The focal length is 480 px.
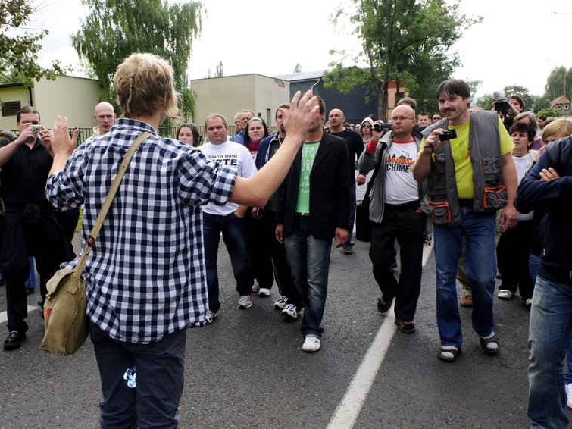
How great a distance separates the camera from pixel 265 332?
452 cm

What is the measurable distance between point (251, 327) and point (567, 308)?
2778 mm

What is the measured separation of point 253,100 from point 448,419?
3929cm

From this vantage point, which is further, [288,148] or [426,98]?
[426,98]

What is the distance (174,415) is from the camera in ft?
6.49

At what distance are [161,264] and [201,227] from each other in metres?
0.28

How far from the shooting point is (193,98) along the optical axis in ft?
108

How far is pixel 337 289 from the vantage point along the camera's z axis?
227 inches

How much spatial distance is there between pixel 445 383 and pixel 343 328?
121cm

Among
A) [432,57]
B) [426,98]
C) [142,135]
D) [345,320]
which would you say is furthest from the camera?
[426,98]

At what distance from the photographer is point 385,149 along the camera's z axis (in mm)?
4646

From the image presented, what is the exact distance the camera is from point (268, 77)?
140 ft

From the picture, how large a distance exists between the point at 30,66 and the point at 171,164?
13422 mm

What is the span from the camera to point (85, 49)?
98.5 ft

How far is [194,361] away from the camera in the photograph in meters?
3.85

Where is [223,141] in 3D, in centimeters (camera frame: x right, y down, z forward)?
(-68, -79, 519)

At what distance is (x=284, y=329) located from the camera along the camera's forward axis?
15.2ft

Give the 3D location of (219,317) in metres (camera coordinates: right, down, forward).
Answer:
(-0.68, 1.05, 4.89)

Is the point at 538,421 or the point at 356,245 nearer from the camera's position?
the point at 538,421

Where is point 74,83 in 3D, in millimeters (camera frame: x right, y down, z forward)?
(-14068, -8705, 31268)

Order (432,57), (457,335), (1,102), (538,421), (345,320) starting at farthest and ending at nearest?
(432,57), (1,102), (345,320), (457,335), (538,421)

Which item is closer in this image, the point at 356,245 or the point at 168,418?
the point at 168,418

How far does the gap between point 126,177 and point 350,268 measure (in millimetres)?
5182
